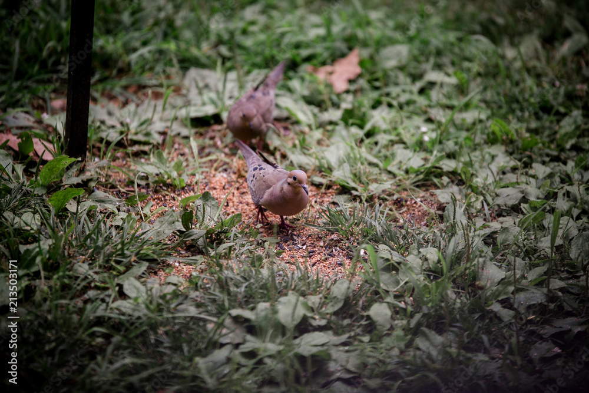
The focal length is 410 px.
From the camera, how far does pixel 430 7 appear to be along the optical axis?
21.6 feet

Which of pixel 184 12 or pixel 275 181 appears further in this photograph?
pixel 184 12

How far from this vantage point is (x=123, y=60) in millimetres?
4875

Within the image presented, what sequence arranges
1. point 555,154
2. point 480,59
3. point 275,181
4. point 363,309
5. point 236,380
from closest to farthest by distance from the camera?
point 236,380
point 363,309
point 275,181
point 555,154
point 480,59

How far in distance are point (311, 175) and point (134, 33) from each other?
3.04m

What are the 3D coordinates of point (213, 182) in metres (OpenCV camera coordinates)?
(-0.75, -0.13, 3.83)

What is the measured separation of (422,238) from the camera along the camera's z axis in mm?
3043

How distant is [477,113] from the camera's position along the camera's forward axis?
4.60 meters

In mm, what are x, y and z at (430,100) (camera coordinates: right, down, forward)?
(1552, -1098, 4738)

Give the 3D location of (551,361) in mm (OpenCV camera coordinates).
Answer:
(1452, 933, 2346)

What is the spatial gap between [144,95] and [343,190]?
262 cm

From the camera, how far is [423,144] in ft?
13.7

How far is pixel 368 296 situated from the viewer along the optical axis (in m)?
2.59

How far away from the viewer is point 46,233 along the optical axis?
266cm

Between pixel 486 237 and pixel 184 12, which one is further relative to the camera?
pixel 184 12

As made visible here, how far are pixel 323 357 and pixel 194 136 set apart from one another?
2843mm

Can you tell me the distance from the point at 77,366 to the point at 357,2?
17.8 feet

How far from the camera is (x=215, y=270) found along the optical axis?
2639 millimetres

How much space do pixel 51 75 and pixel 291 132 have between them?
8.59 ft

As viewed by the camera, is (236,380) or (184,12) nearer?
(236,380)

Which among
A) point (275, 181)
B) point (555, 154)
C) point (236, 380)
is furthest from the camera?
point (555, 154)

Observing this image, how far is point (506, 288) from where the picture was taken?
259 cm

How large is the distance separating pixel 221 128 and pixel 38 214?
211 centimetres
